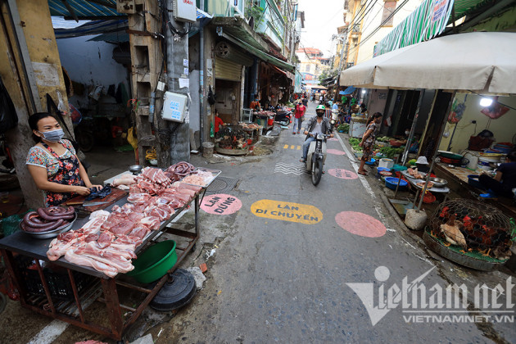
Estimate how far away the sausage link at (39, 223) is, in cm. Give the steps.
Endpoints: (26, 214), (58, 225)
Real size ≈ 35.1 cm
Apparent size = √((58 - 26)² + (225 - 214)²) = 34 px
Focal length ≈ 230 px
Distance from the camera = focal length × real size / apparent size = 230 × 35.1 / 34 = 237.4 cm
